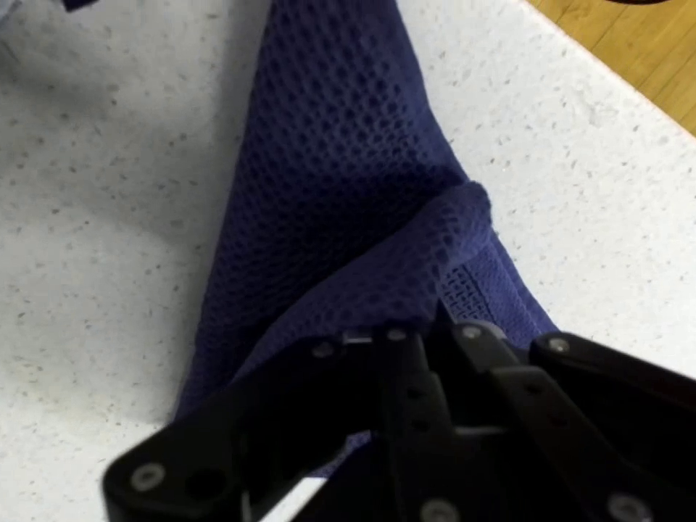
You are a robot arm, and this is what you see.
real distance the surface at <594, 177> to the surface at <17, 228> (inches): 8.9
closest to lens, the surface at <17, 228> or the surface at <163, 319>: surface at <17, 228>
sensor-to-surface at <107, 438> distance (inches): 9.8
the surface at <118, 358> camera depth (inches): 8.7
the surface at <66, 156> depth from viewpoint (inches): 6.6
the surface at <594, 177> depth (from camera) (inches): 9.0
